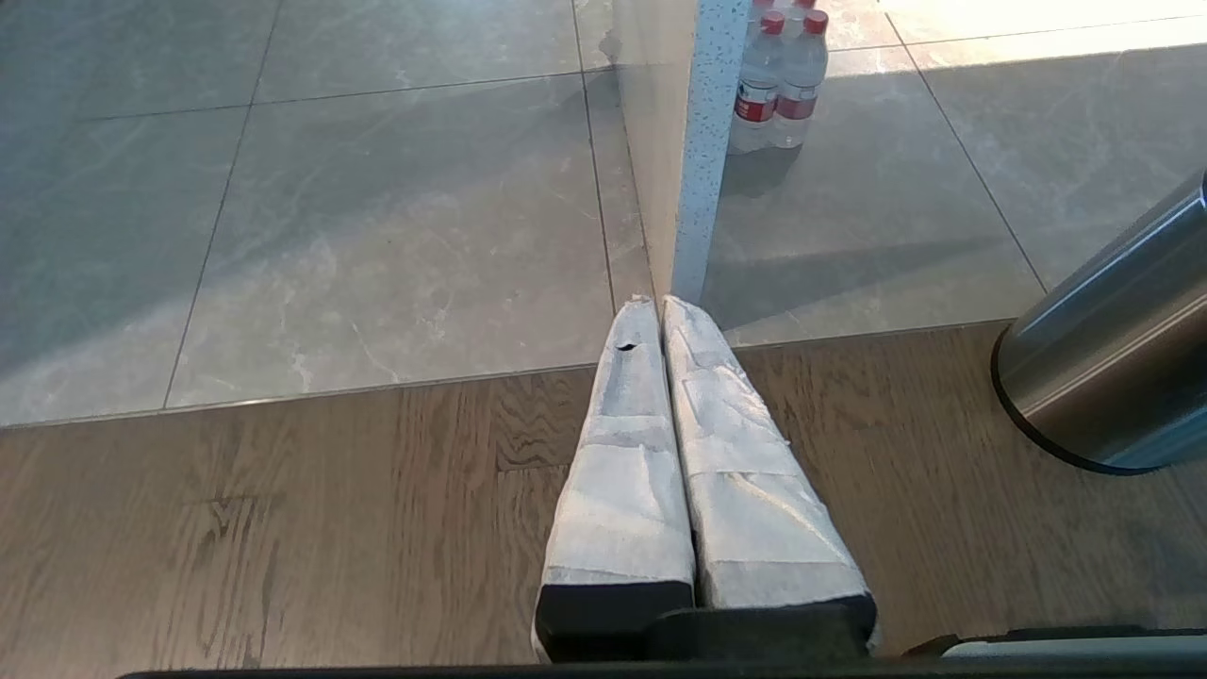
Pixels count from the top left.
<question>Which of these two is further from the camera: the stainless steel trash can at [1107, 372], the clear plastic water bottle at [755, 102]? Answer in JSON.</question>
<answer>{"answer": "clear plastic water bottle"}</answer>
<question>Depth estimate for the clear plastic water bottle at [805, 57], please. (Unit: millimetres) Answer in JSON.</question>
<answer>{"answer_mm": 892}</answer>
